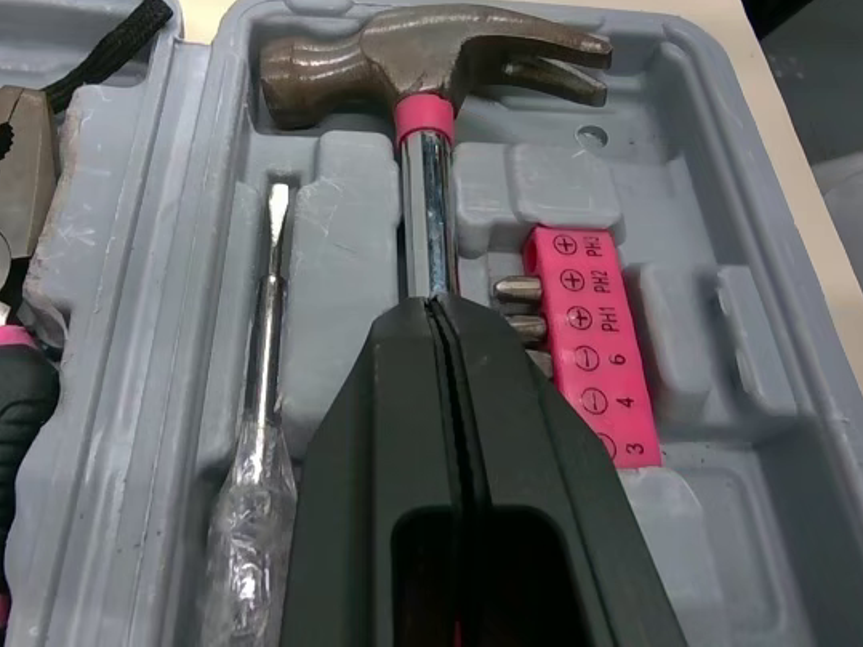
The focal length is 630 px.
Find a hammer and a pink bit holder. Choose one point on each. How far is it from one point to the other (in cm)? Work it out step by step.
Hammer: at (418, 58), depth ≈ 13.3 cm
Pink bit holder: at (593, 338), depth ≈ 10.6 cm
Gap in the image plane ≈ 6.3 cm
Depth gap = 13.3 - 10.6 = 2.7 cm
Distance = sqrt(gap in the image plane^2 + depth gap^2) = sqrt(6.3^2 + 2.7^2) = 6.9 cm
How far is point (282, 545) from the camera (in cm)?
9.2
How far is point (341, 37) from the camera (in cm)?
14.1
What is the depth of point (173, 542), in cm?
9.0
